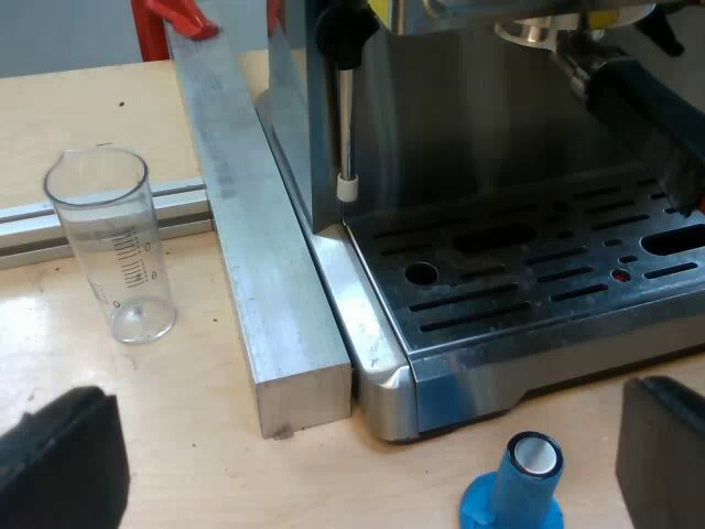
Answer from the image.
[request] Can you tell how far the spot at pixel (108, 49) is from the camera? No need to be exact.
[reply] 741 mm
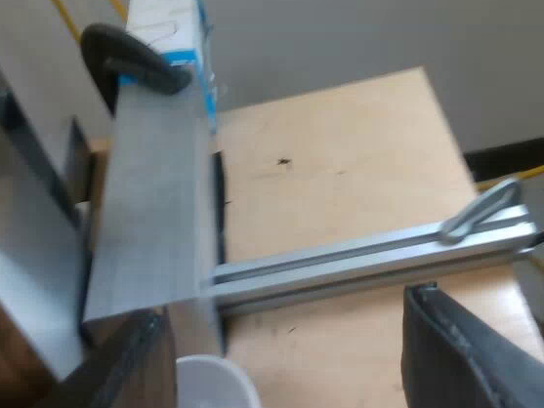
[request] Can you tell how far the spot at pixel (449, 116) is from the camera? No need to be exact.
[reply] 1308 mm
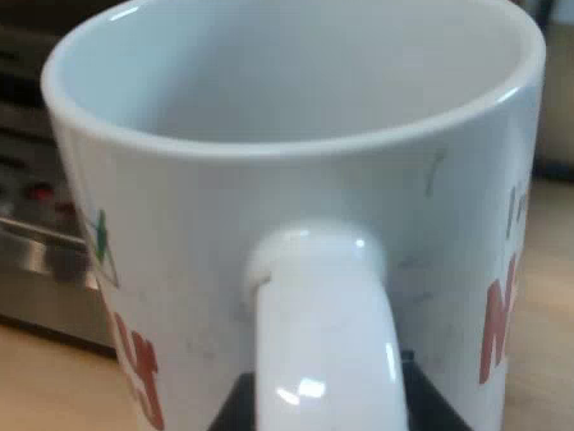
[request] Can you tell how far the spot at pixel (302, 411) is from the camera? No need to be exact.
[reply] 85 mm
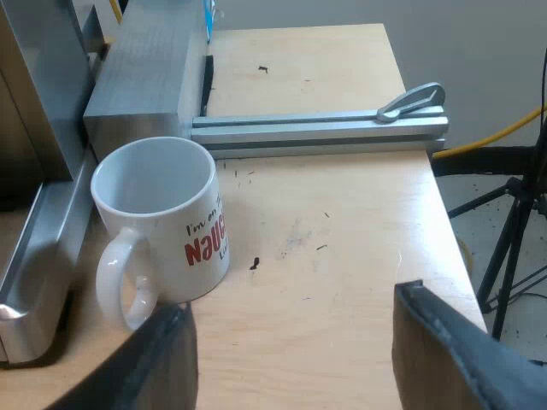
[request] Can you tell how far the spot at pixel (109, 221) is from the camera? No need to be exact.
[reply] 336 mm
